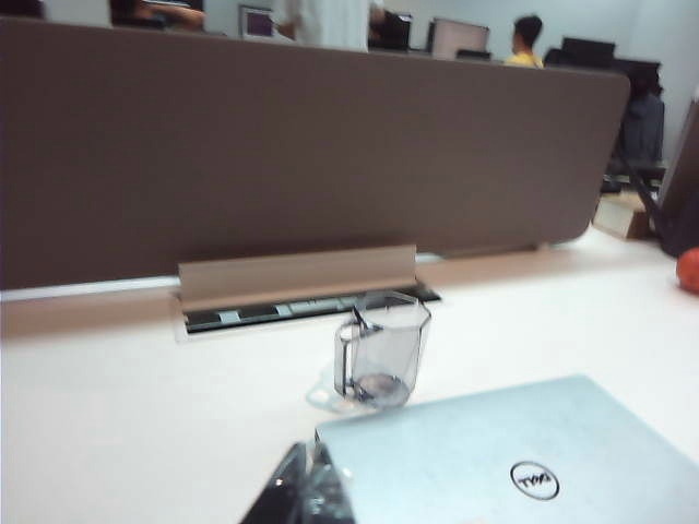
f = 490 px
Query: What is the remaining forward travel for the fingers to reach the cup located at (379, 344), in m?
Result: 0.318
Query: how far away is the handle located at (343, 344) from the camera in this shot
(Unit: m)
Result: 0.478
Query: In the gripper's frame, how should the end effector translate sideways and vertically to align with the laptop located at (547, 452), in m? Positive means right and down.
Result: 0.180, 0.293
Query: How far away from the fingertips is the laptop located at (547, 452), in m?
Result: 0.427
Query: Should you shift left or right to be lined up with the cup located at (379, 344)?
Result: right
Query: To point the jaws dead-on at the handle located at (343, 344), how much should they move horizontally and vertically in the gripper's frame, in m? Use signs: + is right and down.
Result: -0.009, 0.221
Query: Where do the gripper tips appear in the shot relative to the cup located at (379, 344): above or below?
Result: below
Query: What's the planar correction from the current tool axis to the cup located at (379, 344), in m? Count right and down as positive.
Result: 0.026, 0.222
